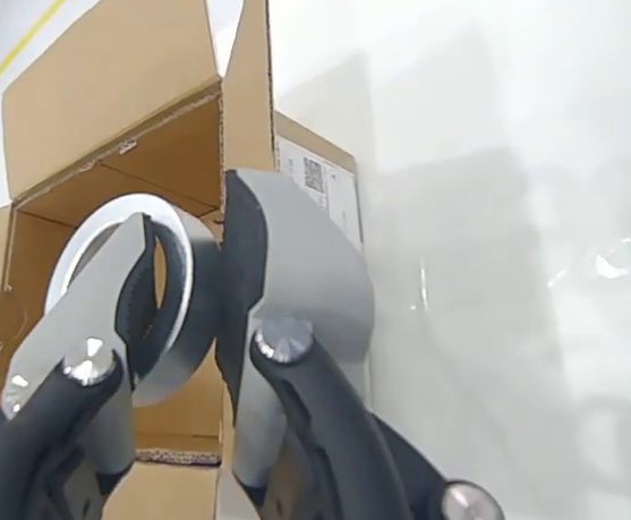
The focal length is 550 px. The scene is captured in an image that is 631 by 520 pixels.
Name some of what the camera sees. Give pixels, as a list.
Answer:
- ring [111, 226]

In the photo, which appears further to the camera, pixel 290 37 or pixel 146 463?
pixel 290 37

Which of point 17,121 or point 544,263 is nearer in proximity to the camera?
point 544,263

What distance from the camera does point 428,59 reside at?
1.460 ft

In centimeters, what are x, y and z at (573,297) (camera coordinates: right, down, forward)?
(15.1, 2.2, 35.6)

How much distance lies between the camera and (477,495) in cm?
7.6

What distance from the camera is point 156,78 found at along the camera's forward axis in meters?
0.373

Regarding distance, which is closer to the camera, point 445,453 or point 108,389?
point 108,389

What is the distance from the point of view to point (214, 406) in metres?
0.493

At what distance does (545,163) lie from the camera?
0.380 meters

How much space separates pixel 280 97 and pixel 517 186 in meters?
0.249

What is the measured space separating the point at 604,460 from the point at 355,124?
11.67 inches

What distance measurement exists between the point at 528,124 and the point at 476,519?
36.1cm

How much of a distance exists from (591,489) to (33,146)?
0.501 meters

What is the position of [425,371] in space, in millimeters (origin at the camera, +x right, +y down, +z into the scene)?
(71, 76, 400)

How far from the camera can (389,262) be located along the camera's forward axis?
43.2 cm

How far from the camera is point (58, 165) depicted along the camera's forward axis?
17.60 inches

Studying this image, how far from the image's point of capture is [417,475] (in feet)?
0.263
